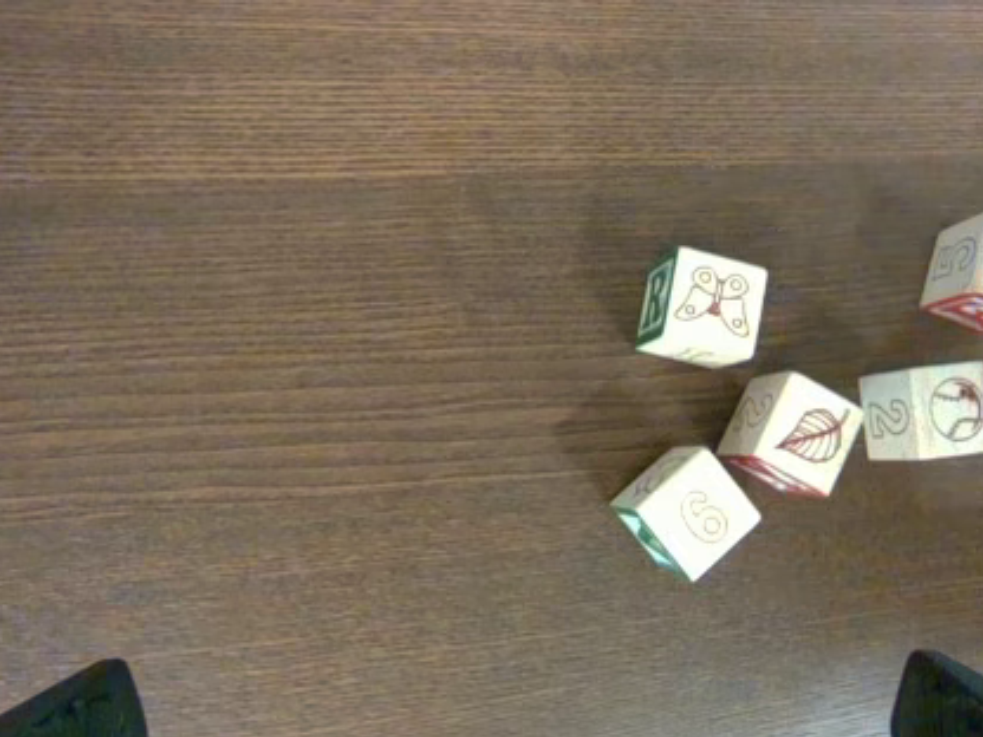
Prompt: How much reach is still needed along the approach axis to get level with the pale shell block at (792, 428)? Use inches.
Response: roughly 5.8 inches

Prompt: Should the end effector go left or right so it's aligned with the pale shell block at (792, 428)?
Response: right

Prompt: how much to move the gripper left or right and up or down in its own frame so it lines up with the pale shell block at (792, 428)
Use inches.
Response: right 3.3 inches, down 1.4 inches

